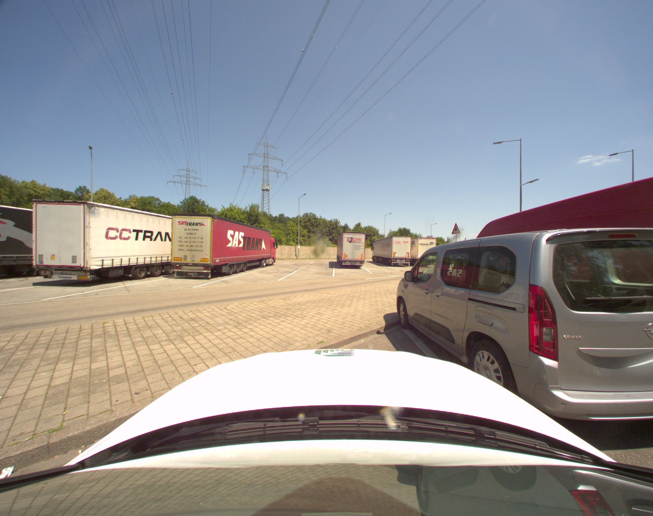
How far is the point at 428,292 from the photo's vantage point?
390 centimetres

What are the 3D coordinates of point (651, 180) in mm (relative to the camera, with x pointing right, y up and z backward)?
(4078, 952, -3108)

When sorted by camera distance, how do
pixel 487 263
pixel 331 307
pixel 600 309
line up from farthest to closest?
pixel 331 307 > pixel 487 263 > pixel 600 309

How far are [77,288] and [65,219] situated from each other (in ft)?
10.5

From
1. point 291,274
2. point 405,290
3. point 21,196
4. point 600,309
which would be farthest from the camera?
point 21,196

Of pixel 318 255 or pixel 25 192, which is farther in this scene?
pixel 25 192

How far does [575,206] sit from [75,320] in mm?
10547

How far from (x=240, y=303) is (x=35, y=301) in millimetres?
7985

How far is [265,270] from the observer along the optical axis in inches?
894

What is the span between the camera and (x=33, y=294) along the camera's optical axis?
9978 millimetres

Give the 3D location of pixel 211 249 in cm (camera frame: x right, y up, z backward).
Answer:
(-733, 44, -1496)

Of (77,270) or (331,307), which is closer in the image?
(331,307)

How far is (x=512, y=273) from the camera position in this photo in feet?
7.38

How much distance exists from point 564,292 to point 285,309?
18.2 ft

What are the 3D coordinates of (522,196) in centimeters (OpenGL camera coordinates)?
(1777, 553, -2270)

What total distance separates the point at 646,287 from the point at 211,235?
16345mm

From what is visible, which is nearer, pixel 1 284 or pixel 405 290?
pixel 405 290

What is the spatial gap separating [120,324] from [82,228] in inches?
384

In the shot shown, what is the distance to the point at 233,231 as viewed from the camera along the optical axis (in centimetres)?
1818

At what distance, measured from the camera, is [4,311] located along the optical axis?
23.0 ft

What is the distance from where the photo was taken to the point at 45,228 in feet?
37.7

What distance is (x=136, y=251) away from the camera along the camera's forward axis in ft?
46.5

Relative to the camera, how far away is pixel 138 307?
288 inches
